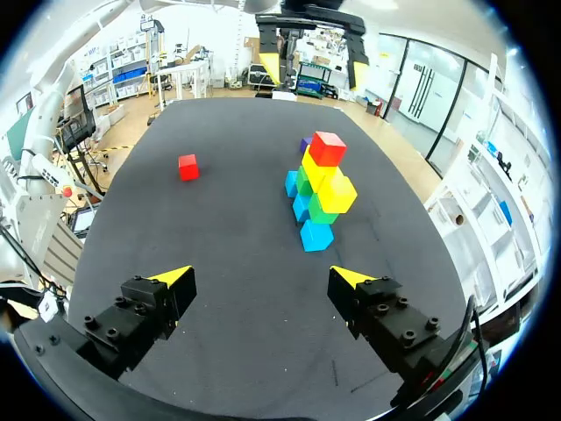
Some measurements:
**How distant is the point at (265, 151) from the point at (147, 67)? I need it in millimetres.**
I get 4183 millimetres.

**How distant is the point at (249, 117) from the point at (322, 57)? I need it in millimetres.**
I get 4336 millimetres.

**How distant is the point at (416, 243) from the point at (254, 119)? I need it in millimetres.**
I get 486 millimetres.

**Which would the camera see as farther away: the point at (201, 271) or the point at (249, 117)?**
The point at (249, 117).

